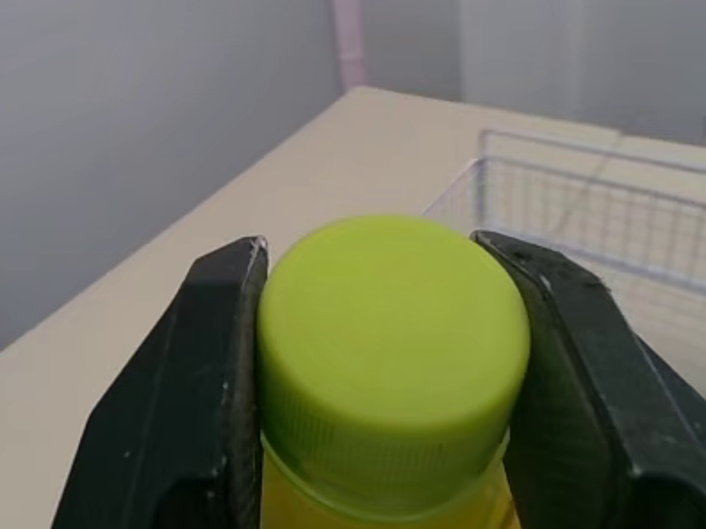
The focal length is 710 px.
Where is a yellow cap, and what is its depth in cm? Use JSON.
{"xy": [391, 325], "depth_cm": 7.6}
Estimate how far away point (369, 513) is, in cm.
7.8
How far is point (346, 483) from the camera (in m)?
0.075
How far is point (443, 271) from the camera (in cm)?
8.1
